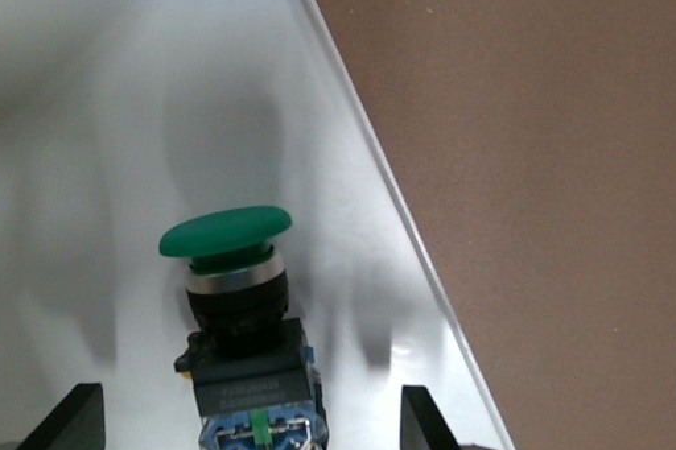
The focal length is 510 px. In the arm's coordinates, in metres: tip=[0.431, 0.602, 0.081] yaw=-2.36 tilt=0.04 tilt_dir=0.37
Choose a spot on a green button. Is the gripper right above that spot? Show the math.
Green button: pixel (243, 330)
Where the gripper would land: (258, 397)
Offset right in the image ≈ -0.002 m
Offset up in the image ≈ 0.028 m
Image right, in the arm's axes = (cos(yaw), sin(yaw)) = (cos(-2.36), sin(-2.36)) = (-0.710, -0.704)
Image up, in the arm's axes = (-sin(yaw), cos(yaw)) = (0.704, -0.710)
Move = offset right × image right + offset up × image up = -0.002 × (-0.710, -0.704) + 0.028 × (0.704, -0.710) = (0.021, -0.018) m
Target = tip + move = (0.431, 0.602) + (0.021, -0.018) = (0.452, 0.584) m
Distance to move = √(0.021² + (-0.018)²) = 0.028 m
Lined up (within 0.02 m)? 0.028 ≥ 0.02, so no
